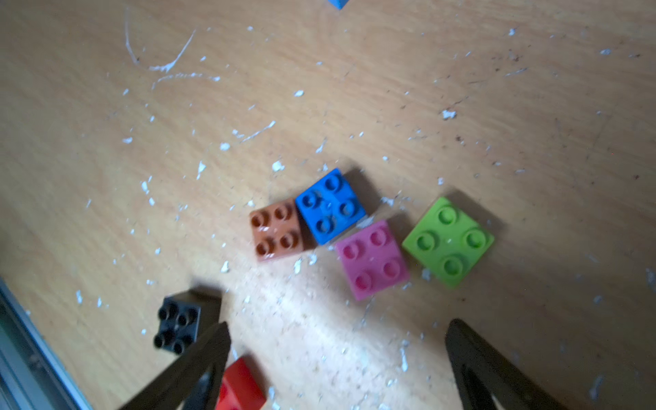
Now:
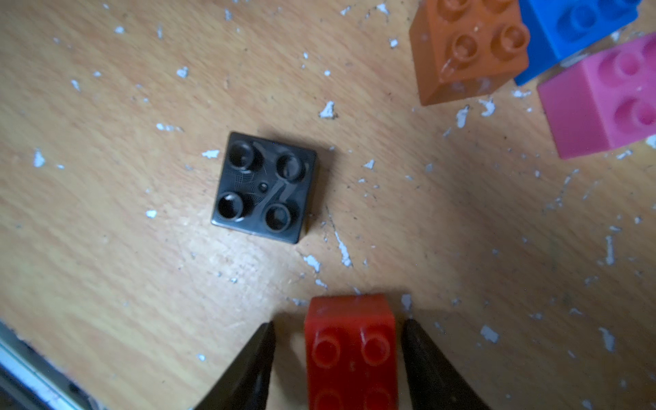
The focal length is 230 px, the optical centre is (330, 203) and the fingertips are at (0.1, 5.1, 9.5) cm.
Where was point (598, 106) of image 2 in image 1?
[346, 273]
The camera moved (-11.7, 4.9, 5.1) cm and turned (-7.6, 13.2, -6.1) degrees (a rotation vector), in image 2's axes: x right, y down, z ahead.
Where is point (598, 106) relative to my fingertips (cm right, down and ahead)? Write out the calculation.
In image 1: (346, 273)
Lens distortion: small
Without the rotation = (346, 273) rotated by (7.6, -13.2, 6.1) degrees = (287, 240)
Shift in x = 287 - 598 = -311 px
Pixels from centre = 287 - 330 = -43 px
Depth = (focal length · move right - pixels from centre · move ahead) / shift = (230 · (-11.7) - (-43) · 5.1) / (-311) = (-2691 - (-219.3)) / (-311) = -2471.7 / (-311) = 7.9 cm
Right of the camera ≈ 9.3 cm
Down from the camera ≈ -3.1 cm
From the fingertips = (right, down, depth) - fingertips = (9.3, -3.1, 7.9) - (0.1, 5.1, 9.5) = (9.2, -8.2, -1.6) cm
Would closing now pinch that exact spot? no
